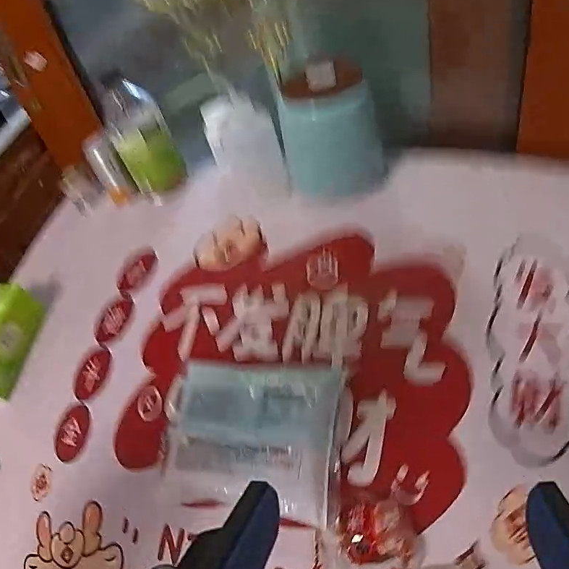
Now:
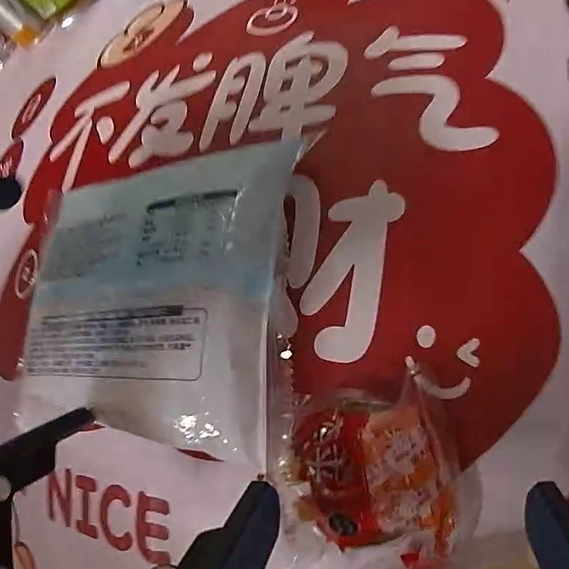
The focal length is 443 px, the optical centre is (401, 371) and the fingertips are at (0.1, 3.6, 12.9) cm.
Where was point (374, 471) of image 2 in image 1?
[377, 527]
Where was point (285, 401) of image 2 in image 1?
[335, 500]
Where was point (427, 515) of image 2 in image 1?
[400, 548]
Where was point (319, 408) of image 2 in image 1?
[351, 501]
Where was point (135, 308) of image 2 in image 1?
[257, 445]
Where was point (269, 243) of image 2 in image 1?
[330, 424]
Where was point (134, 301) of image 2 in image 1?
[256, 441]
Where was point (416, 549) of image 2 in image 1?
out of view
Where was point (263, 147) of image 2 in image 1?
[323, 369]
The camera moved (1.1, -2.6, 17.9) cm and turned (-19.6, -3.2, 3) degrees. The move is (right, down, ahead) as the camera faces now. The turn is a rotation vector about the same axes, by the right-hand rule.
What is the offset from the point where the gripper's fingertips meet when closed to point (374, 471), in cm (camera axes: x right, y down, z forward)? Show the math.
In image 1: (377, 527)
Lens distortion: too large to triangulate
Depth by eye ≈ 12.4 cm
Right of the camera = (x - centre x) * depth / focal length = (374 - 401) * 12.4 / 443 = -0.8 cm
Down from the camera = (y - centre y) * depth / focal length = (471 - 371) * 12.4 / 443 = 2.8 cm
Offset = (right, down, depth) - fingertips = (-0.8, 2.8, 12.4) - (0.1, 3.6, 12.9) = (-0.9, -0.8, -0.5) cm
Is that point where the fingertips would close? yes
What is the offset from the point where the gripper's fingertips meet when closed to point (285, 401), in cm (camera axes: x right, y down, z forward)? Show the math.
In image 1: (335, 500)
Lens distortion: small
Corrected for the turn = (335, 500) rotated by (19.6, 3.2, -3) degrees = (365, 347)
Parallax in x = 365 - 285 = 80 px
Pixels from centre = 365 - 401 = -36 px
Depth = (focal length * move right - pixels from centre * move ahead) / parallax = (443 * 1.1 - (-36) * 17.9) / 80 = (487.3 - (-644.4)) / 80 = 1131.7 / 80 = 14.1 cm
Right of the camera = (x - centre x) * depth / focal length = (285 - 401) * 14.1 / 443 = -3.7 cm
Down from the camera = (y - centre y) * depth / focal length = (401 - 371) * 14.1 / 443 = 1.0 cm
Offset = (right, down, depth) - fingertips = (-3.7, 1.0, 14.1) - (0.1, 3.6, 12.9) = (-3.8, -2.6, 1.2) cm
Is that point where the fingertips would close? no
